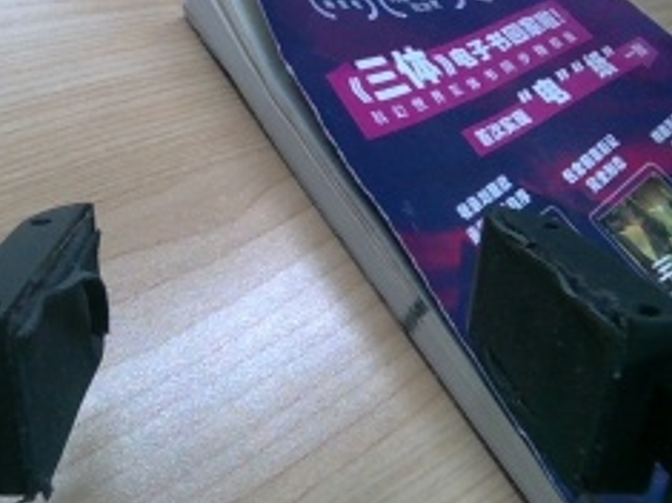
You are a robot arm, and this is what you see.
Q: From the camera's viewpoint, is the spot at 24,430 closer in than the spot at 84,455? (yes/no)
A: Yes.
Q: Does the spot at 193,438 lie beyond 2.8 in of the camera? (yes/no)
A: Yes.
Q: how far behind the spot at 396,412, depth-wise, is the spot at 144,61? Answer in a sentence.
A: The gap is 1.5 in.
